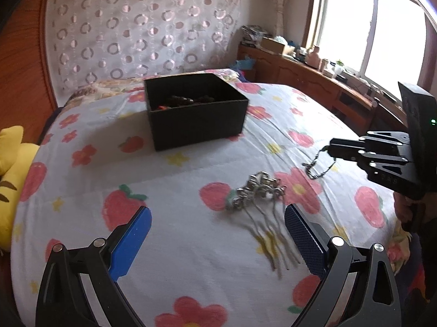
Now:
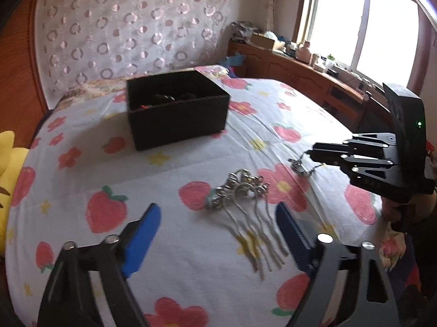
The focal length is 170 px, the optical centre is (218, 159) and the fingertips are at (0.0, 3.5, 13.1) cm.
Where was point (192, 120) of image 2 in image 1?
[212, 123]
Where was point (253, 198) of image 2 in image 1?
[271, 199]
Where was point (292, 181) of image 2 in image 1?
[306, 185]
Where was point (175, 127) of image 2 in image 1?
[195, 129]
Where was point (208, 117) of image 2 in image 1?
[226, 120]
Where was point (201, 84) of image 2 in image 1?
[218, 87]
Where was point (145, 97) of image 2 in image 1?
[163, 98]
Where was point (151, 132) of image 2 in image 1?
[171, 133]
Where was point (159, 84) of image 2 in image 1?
[177, 85]
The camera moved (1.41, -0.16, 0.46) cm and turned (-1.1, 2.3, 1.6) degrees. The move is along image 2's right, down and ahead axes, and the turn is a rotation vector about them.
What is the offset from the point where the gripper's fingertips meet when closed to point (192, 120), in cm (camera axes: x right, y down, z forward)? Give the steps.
Match in image 1: (212, 123)
Lens distortion: small
Corrected for the turn = (212, 123) rotated by (1.1, -2.3, -1.6) degrees = (204, 120)
Disparity in x = 204 - 192 = 12 px
Pixels from centre = 204 - 218 = -14 px
Depth = (focal length × move right - pixels from centre × move ahead) / disparity = (170 × 1.41 - (-14) × 0.46) / 12 = (239.7 - (-6.44)) / 12 = 246.14 / 12 = 20.5 cm
Right of the camera = (x - centre x) × depth / focal length = (192 - 218) × 20.5 / 170 = -3.1 cm
Down from the camera = (y - centre y) × depth / focal length = (120 - 159) × 20.5 / 170 = -4.7 cm
Offset = (right, down, depth) - fingertips = (-3.1, -4.7, 20.5) - (0.0, 3.5, 13.1) = (-3.1, -8.2, 7.4) cm
Between the fingers? no
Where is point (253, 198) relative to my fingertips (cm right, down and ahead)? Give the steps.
Match in image 1: (271, 199)
Lens distortion: too large to triangulate
Estimated depth ≈ 16.8 cm
Right of the camera ≈ 3.6 cm
Down from the camera ≈ 4.0 cm
Offset = (right, down, depth) - fingertips = (3.6, 4.0, 16.8) - (0.0, 3.5, 13.1) = (3.6, 0.5, 3.7) cm
Between the fingers? no
